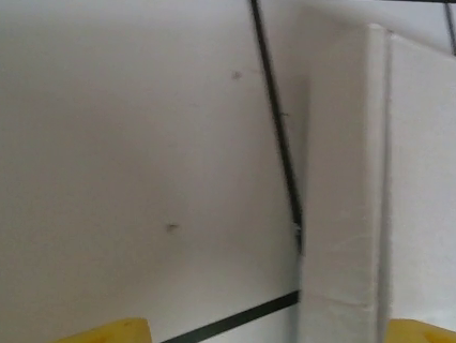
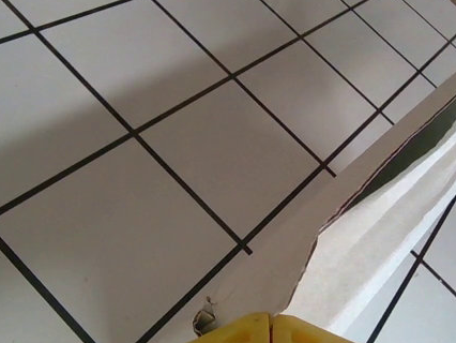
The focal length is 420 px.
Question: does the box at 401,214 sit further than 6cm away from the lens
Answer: Yes.

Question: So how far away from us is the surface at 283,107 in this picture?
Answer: 33.8cm.

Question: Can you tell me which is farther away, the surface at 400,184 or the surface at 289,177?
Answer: The surface at 289,177.

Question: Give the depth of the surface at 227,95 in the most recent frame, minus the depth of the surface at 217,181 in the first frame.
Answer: 19.9cm.

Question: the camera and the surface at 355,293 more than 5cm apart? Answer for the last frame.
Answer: Yes.

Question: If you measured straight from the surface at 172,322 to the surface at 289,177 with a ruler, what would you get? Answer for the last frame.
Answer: 13.1cm.

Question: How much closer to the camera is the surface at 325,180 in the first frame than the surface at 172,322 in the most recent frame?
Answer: 10.1cm.

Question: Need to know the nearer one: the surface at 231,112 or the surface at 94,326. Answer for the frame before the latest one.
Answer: The surface at 94,326.

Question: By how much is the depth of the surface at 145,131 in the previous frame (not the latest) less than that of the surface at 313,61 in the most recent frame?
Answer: 26.3cm.

